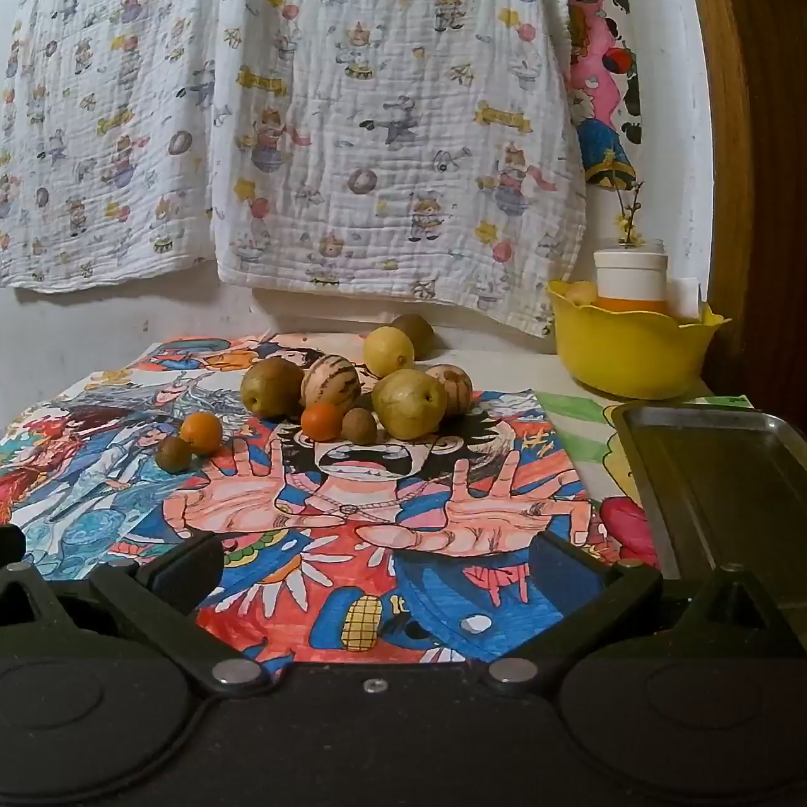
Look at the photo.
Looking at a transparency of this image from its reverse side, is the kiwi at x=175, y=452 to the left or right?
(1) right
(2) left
1

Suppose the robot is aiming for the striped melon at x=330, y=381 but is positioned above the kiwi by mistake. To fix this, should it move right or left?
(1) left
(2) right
2

